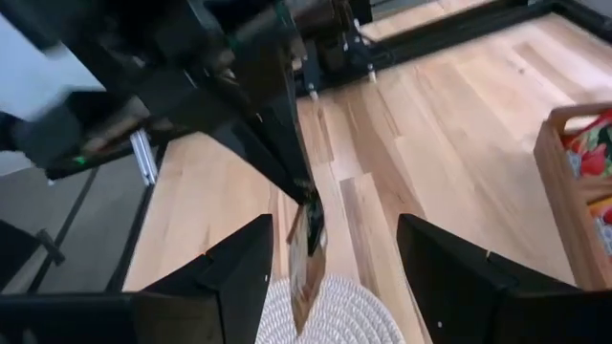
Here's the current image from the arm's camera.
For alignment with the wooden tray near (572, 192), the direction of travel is right.
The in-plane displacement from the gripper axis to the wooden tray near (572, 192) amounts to 217 mm to the right and 56 mm down.
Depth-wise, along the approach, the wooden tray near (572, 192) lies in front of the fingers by 149 mm.
